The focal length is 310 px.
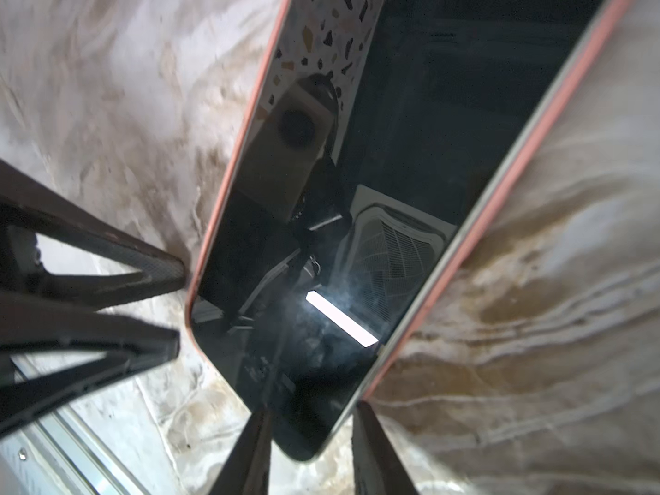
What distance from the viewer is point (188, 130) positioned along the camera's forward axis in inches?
4.77

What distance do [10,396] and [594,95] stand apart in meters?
0.18

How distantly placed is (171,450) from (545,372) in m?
0.18

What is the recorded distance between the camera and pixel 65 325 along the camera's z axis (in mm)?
86

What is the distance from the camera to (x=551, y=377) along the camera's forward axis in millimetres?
84

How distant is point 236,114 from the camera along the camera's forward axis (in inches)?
4.35

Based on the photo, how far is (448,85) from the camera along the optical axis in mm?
77

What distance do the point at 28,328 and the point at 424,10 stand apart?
0.423 feet

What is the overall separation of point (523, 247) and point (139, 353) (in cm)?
12.0

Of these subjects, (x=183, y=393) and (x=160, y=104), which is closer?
(x=160, y=104)

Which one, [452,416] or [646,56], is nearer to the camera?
[646,56]

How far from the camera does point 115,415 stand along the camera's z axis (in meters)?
0.18

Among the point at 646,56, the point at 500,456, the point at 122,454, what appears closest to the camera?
the point at 646,56

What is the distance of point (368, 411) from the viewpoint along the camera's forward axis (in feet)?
0.29

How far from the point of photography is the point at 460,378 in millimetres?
94

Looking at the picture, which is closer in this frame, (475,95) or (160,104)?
(475,95)

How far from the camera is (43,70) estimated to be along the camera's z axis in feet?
0.51

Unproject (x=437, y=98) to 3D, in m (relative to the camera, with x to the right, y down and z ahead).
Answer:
(0.026, -0.035, 0.078)

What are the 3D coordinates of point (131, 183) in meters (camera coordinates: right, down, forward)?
(-0.094, -0.028, 0.141)

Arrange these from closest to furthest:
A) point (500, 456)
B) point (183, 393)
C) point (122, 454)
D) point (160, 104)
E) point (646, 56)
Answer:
point (646, 56) < point (500, 456) < point (160, 104) < point (183, 393) < point (122, 454)

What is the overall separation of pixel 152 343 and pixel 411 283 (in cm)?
8.6

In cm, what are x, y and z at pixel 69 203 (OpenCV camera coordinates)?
(-9.9, -1.6, 11.2)

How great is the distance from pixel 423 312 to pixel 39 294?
0.15 metres
